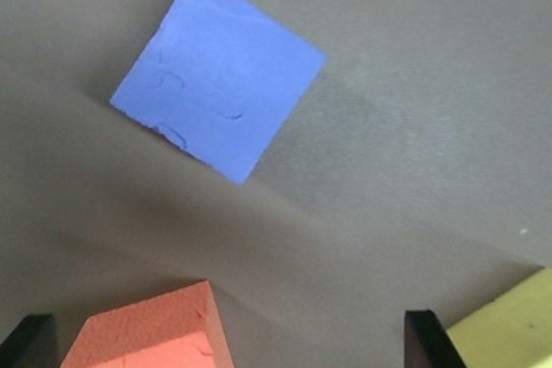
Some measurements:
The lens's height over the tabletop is 0.274 m.
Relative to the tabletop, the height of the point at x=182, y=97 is 0.056 m.
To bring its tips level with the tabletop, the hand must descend 0.111 m.
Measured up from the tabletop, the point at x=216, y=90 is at 0.055 m.
